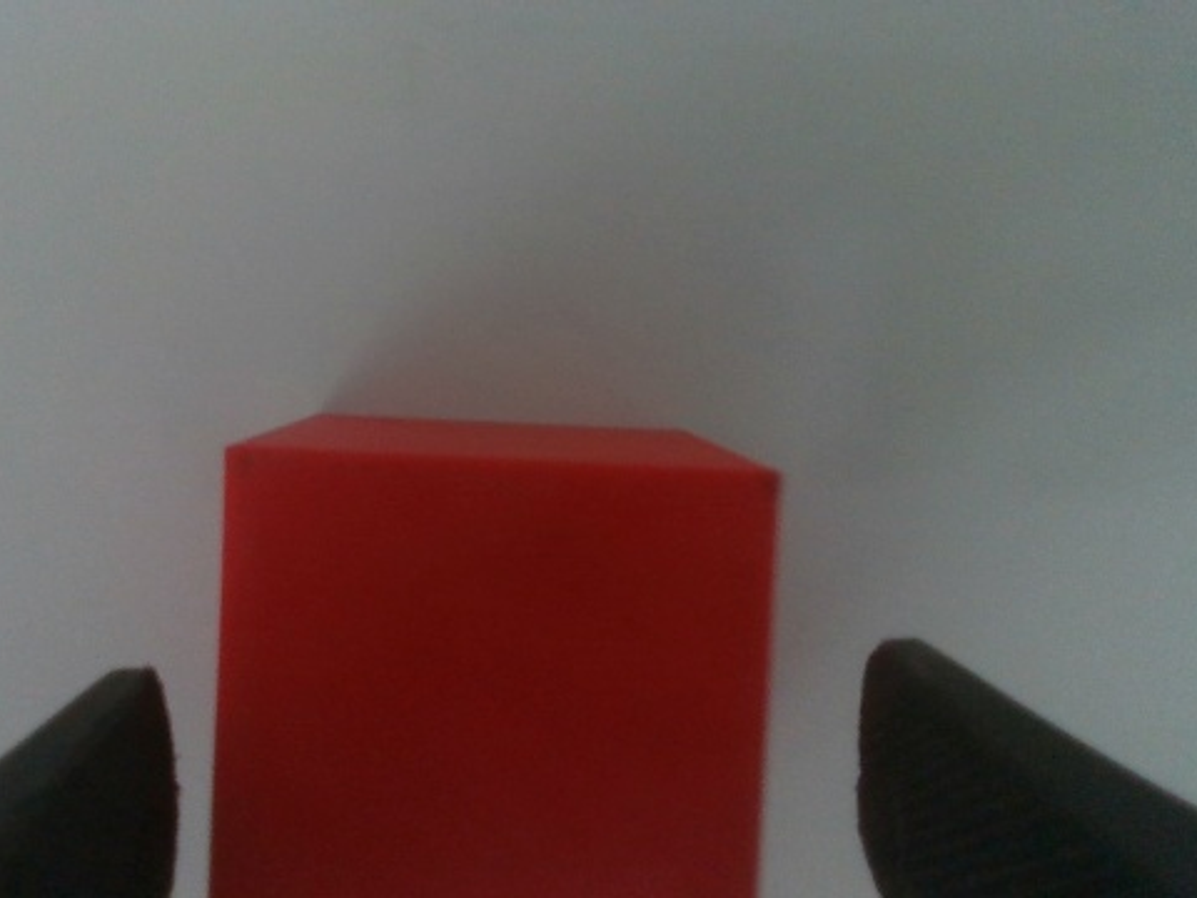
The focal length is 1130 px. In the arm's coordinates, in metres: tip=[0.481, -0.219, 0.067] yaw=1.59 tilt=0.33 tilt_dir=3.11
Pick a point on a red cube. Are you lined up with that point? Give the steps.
Red cube: pixel (495, 662)
Where the gripper would land: (541, 726)
Gap right in the picture ≈ -0.004 m
Gap up in the picture ≈ 0.010 m
Picture right, in the arm's axes = (cos(yaw), sin(yaw)) = (cos(1.59), sin(1.59)) = (-0.019, 1.000)
Picture up, in the arm's axes = (-sin(yaw), cos(yaw)) = (-1.000, -0.019)
Move = gap right * picture right + gap up * picture up = -0.004 * (-0.019, 1.000) + 0.010 * (-1.000, -0.019) = (-0.010, -0.004) m
Target = tip + move = (0.481, -0.219) + (-0.010, -0.004) = (0.471, -0.223) m
Length of the move = sqrt((-0.010)^2 + (-0.004)^2) = 0.011 m
Lined up (within 0.02 m)? 0.011 < 0.02, so yes
